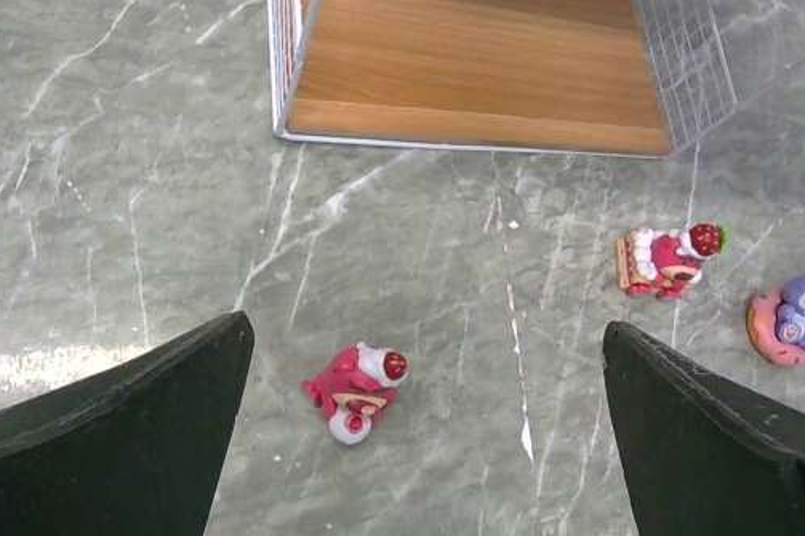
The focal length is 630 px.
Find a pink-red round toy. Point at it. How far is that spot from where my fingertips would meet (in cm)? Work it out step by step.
Where the fingertips would meet: pixel (424, 332), depth ≈ 14.9 cm
Pink-red round toy: pixel (357, 386), depth ≈ 30.2 cm
Forward = object depth − fingertip depth = 30.2 − 14.9 = 15.3 cm
Right of the fingertips ≈ -3.8 cm
Down from the fingertips ≈ 4.4 cm
Total distance = √(forward² + right² + down²) = √(15.3² + (-3.8)² + 4.4²) = 16.4 cm
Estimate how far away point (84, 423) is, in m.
0.084
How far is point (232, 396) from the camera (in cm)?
14.1
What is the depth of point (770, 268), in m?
0.506
